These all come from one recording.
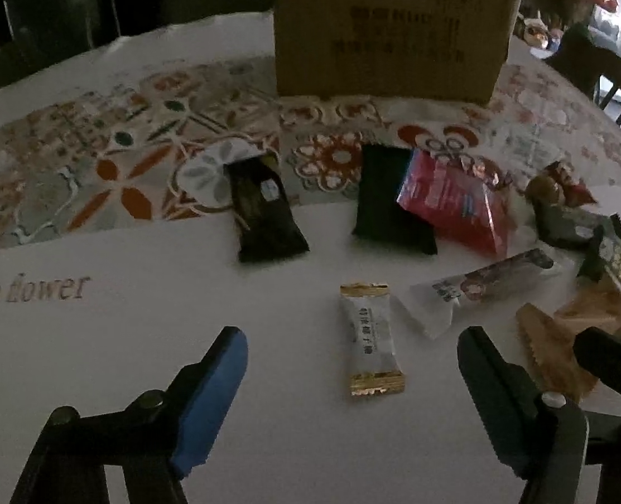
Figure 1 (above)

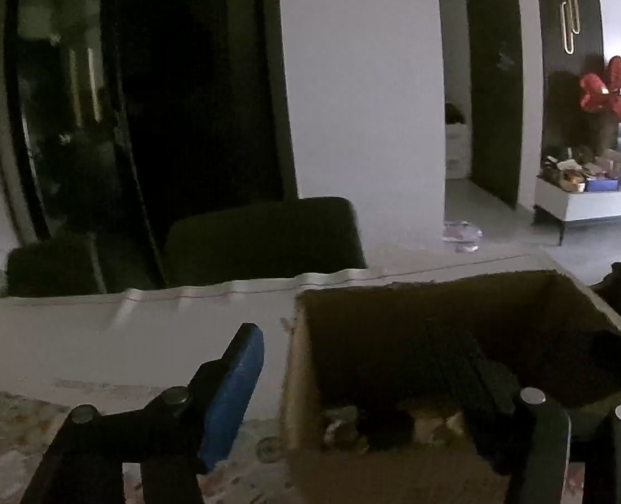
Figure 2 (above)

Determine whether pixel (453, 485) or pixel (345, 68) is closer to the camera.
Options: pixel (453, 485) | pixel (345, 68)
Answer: pixel (453, 485)
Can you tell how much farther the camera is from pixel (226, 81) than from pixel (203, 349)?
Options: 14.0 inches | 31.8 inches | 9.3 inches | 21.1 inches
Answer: 31.8 inches
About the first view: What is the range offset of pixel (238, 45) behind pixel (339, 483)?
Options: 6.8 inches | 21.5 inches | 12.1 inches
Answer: 12.1 inches
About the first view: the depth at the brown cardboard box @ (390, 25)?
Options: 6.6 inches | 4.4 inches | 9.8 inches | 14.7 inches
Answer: 9.8 inches
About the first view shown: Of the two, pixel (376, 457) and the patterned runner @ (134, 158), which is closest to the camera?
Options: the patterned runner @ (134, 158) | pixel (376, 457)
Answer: pixel (376, 457)
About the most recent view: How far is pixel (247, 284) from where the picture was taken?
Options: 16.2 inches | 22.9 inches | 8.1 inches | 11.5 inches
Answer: 22.9 inches
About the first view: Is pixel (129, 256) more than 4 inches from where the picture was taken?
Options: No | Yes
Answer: Yes
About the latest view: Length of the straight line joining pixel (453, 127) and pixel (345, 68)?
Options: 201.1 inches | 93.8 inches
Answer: 93.8 inches
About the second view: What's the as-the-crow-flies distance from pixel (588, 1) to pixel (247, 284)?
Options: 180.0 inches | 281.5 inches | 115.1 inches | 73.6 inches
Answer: 115.1 inches
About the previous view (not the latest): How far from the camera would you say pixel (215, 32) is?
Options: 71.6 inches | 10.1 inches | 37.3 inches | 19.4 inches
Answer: 19.4 inches
